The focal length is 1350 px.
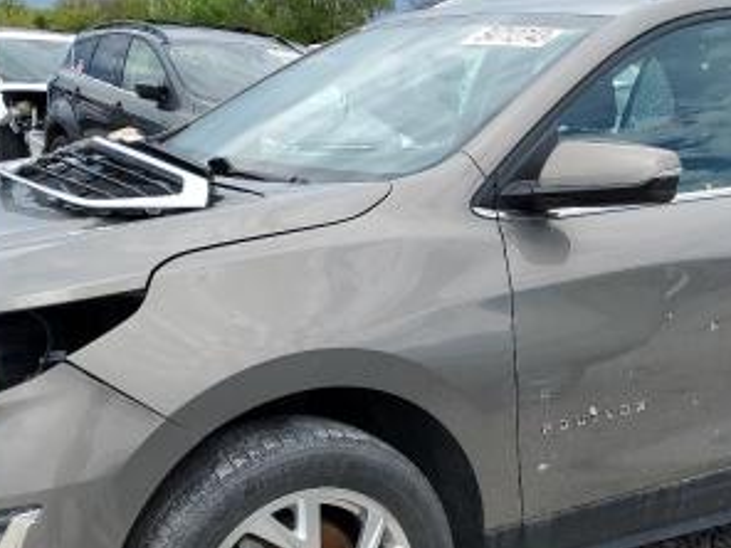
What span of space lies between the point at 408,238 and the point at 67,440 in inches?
34.9

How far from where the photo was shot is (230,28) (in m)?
12.2

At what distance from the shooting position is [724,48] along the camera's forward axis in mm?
3731

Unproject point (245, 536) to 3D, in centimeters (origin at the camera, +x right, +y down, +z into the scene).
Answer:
(-25, 56, 286)

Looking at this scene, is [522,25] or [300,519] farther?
[522,25]

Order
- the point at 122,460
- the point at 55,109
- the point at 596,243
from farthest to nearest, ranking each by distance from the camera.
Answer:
1. the point at 55,109
2. the point at 596,243
3. the point at 122,460

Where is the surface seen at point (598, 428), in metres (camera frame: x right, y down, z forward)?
(0.57, 0.38, 3.27)

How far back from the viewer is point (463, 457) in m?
3.10

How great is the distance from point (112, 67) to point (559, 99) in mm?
8729

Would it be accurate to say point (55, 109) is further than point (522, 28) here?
Yes

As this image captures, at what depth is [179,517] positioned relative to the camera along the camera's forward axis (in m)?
2.74

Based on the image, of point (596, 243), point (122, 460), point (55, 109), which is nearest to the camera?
point (122, 460)

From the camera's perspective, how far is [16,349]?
2.87 metres

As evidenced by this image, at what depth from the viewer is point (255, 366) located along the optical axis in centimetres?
279

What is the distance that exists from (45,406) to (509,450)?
3.56 ft

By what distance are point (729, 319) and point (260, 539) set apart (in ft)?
4.56

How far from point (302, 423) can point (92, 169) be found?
3.34 feet

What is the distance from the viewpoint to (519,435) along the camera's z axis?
124 inches

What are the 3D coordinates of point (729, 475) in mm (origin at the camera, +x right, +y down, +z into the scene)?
(983, 543, 3585)

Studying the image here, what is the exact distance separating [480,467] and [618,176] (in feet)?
2.44

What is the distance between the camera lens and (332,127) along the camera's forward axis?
12.1 ft

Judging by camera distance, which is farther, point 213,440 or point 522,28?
point 522,28

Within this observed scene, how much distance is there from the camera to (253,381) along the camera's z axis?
2.79 metres
